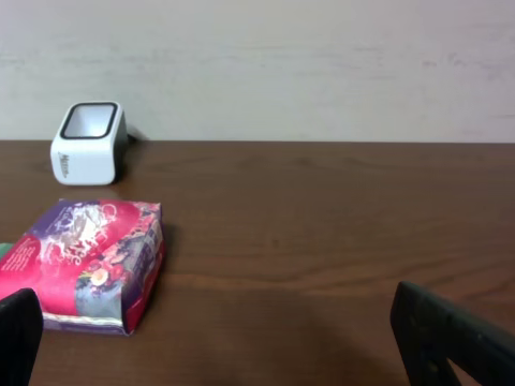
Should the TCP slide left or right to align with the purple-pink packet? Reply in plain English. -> From the hand's current position, the purple-pink packet is to the left.
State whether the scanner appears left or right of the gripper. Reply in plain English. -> In this image, the scanner sits on the gripper's left.
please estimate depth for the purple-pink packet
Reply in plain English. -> Measured from the camera, the purple-pink packet is 0.273m away.
